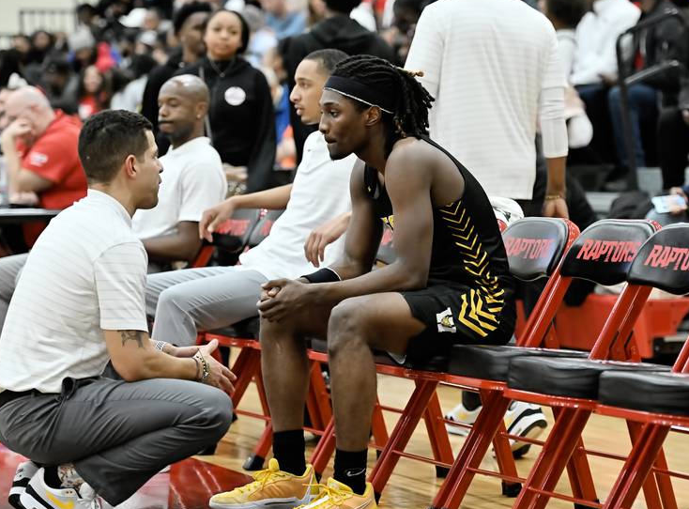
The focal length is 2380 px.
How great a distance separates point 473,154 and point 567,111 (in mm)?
4104

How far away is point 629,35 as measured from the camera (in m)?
14.7

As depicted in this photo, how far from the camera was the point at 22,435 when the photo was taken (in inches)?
254

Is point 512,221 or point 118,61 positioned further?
point 118,61

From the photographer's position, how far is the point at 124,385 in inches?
257

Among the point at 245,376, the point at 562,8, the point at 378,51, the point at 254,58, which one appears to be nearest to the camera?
the point at 245,376

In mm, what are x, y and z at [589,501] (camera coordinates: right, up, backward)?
(716, -722, -6966)

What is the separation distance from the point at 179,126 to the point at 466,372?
12.1ft

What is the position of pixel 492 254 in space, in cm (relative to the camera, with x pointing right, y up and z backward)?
(43, 0, -699)

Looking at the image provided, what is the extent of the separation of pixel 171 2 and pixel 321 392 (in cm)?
2206

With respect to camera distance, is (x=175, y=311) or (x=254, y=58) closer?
(x=175, y=311)

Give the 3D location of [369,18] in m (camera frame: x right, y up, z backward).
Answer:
(0.20, 1.88, -18.95)

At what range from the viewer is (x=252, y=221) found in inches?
396

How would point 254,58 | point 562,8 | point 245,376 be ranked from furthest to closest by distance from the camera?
1. point 254,58
2. point 562,8
3. point 245,376

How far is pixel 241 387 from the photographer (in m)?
9.31

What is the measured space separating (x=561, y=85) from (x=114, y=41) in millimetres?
21237

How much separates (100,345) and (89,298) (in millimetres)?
200

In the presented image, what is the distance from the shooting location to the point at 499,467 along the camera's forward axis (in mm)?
7782

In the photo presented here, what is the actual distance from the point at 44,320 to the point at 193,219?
3.32 metres

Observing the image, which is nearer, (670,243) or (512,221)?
(670,243)

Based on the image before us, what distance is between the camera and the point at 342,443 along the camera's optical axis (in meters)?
6.52

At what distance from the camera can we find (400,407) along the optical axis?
11.0m

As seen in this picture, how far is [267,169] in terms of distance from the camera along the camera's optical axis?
1187 centimetres
